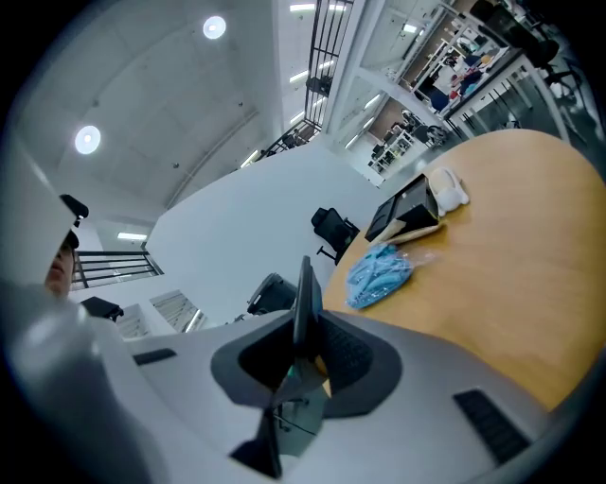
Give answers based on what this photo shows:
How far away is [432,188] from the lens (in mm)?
324

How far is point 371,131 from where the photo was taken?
708.3 centimetres

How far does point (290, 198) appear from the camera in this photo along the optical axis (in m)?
2.489

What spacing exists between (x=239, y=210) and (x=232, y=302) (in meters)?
1.645

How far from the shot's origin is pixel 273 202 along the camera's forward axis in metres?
2.456

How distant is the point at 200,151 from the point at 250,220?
17.021 ft

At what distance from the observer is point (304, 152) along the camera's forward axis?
2613 millimetres

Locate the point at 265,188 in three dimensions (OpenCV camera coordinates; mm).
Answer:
(-723, -961, 2470)

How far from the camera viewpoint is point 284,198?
2.483 m

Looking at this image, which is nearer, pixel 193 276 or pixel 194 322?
pixel 193 276

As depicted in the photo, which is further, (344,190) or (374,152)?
(374,152)

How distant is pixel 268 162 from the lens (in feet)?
8.299

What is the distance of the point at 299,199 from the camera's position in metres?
2.502

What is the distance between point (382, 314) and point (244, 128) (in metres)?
7.898

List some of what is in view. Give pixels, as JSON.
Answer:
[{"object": "calculator", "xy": [303, 302]}]

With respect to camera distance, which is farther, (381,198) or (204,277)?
(381,198)

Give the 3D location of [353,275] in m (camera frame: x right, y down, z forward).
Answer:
(0.160, 0.114, 0.450)

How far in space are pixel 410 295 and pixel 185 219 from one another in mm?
3297
